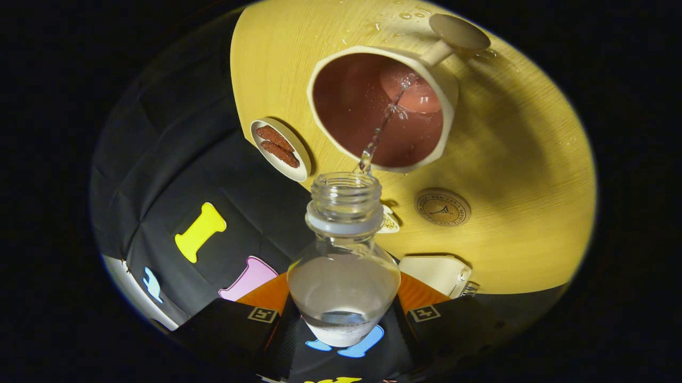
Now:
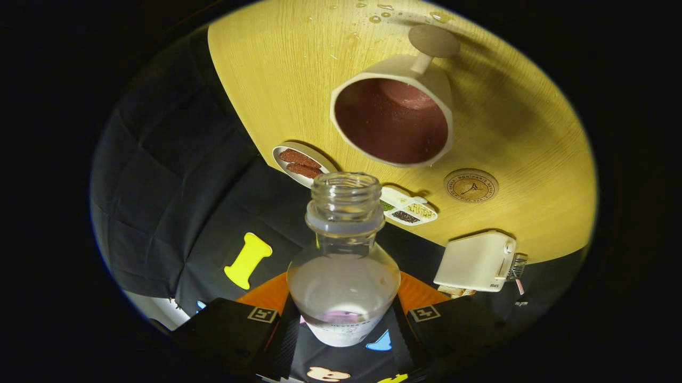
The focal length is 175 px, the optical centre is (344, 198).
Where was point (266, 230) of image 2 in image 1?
[225, 203]
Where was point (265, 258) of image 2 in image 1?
[217, 233]
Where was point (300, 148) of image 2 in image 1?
[279, 127]
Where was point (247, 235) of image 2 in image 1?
[205, 205]
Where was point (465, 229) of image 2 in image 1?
[423, 246]
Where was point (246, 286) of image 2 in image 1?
[193, 259]
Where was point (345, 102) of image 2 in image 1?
[329, 82]
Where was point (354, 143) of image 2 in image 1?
[323, 132]
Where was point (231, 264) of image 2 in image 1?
[183, 232]
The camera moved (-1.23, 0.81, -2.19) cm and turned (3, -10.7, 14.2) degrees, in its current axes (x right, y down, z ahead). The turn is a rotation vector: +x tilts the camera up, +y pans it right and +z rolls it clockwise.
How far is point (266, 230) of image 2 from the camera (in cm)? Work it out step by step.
Match in image 1: (225, 203)
Lens distortion: too large to triangulate
Depth by eye ≈ 69.7 cm
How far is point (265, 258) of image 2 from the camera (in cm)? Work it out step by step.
Match in image 1: (217, 233)
Lens distortion: too large to triangulate
Depth by eye ≈ 64.2 cm
